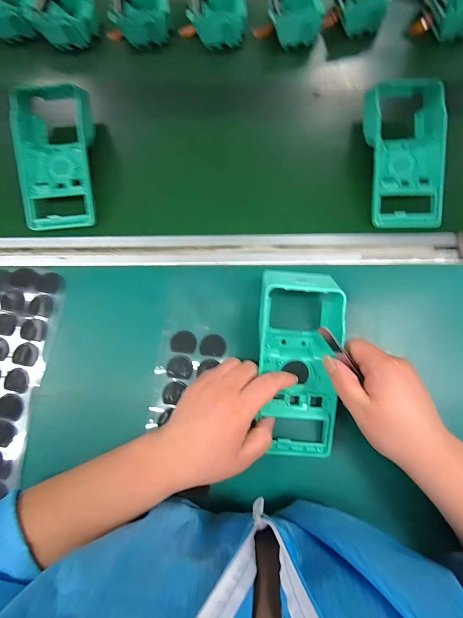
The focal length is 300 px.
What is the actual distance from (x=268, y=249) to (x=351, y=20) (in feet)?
1.24

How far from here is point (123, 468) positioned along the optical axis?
0.25 m

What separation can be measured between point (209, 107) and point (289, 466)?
1.989ft

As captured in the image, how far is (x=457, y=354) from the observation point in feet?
1.38

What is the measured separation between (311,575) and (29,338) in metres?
0.35

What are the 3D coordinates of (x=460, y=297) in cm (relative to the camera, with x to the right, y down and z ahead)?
(31.1, -1.5, 40.8)

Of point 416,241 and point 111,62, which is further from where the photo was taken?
point 111,62

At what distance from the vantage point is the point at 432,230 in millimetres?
380

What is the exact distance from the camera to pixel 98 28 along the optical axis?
44.5 cm

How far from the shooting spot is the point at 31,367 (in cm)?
33.7

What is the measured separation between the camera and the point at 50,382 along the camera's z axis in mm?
343

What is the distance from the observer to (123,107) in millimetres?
526

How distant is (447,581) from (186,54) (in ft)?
2.27

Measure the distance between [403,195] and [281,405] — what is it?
29.6 centimetres

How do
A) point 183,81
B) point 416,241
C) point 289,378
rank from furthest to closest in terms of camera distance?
point 183,81 > point 416,241 > point 289,378

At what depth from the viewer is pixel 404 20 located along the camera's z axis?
47.0cm

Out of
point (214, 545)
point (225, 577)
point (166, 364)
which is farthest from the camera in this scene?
point (166, 364)

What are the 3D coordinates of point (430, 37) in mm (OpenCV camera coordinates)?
(297, -405, 448)

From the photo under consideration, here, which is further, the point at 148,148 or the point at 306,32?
the point at 148,148

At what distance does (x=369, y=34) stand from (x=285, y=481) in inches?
24.84

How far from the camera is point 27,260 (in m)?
0.37

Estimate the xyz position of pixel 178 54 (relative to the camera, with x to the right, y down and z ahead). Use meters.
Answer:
(-0.086, -0.414, 0.489)

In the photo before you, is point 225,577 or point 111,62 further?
point 111,62
